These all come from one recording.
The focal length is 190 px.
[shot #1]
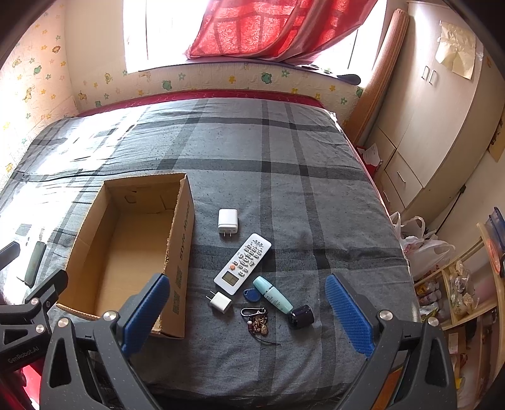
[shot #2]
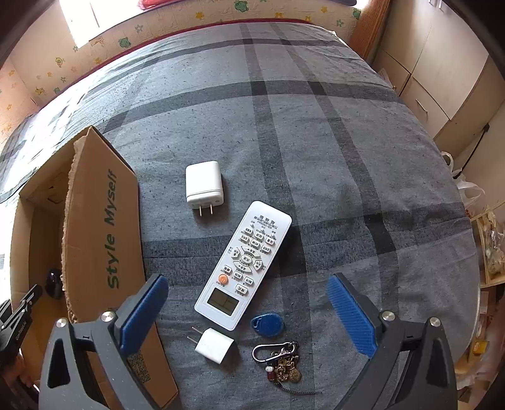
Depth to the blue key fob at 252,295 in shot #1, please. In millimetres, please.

About 340 mm.

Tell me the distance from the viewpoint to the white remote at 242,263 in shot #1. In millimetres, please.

About 366 mm.

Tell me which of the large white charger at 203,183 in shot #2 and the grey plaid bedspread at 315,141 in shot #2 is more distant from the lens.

The grey plaid bedspread.

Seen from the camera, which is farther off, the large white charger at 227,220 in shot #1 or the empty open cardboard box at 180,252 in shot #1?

The large white charger.

